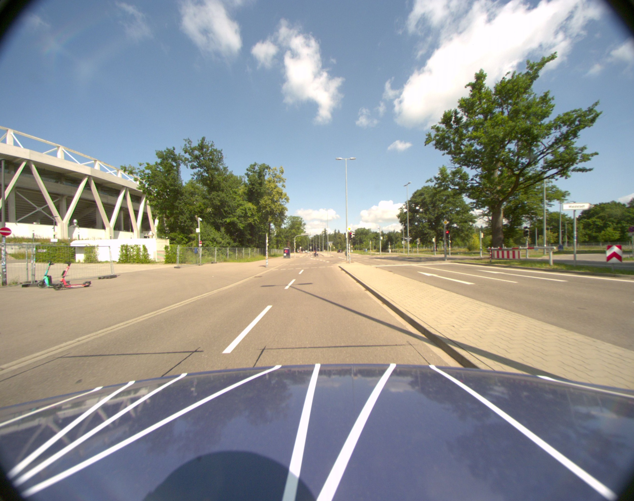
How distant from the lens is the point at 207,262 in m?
28.0

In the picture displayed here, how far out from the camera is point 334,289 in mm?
9610

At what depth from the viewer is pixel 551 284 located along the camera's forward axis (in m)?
8.63

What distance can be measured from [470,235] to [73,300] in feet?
246

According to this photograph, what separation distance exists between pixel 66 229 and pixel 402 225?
8692 centimetres

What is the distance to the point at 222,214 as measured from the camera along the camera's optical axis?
117 ft

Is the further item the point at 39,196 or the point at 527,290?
the point at 39,196

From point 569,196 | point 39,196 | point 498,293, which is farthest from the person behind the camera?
point 39,196

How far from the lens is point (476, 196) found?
2072 cm

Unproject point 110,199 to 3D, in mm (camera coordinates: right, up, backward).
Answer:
(-62731, 15995, -67319)

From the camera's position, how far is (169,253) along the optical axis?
2682 centimetres

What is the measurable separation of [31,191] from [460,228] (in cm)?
10558

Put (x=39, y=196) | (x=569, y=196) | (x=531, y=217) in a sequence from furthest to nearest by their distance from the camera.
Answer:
(x=39, y=196)
(x=531, y=217)
(x=569, y=196)

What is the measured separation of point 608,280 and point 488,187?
13.5 meters

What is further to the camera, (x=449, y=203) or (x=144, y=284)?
(x=449, y=203)

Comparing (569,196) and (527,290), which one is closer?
(527,290)

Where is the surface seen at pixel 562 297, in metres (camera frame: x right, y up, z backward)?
(7.13, -1.31, -6.51)

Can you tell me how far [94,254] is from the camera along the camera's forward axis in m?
27.8

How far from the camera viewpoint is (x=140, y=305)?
744 cm

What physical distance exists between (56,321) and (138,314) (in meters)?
1.74

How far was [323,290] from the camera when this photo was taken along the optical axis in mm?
9482

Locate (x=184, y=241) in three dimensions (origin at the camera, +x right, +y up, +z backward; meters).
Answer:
(-23.80, 2.03, -39.51)

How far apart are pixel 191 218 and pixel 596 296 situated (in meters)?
44.6
